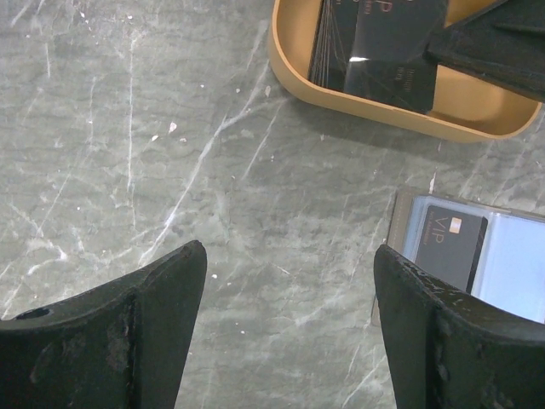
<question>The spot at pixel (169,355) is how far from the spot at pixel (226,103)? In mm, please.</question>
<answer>176 mm</answer>
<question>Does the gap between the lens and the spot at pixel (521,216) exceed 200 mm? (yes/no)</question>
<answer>yes</answer>
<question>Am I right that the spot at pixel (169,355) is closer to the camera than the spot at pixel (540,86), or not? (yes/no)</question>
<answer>yes</answer>
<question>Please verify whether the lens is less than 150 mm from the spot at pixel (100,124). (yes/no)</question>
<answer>no</answer>
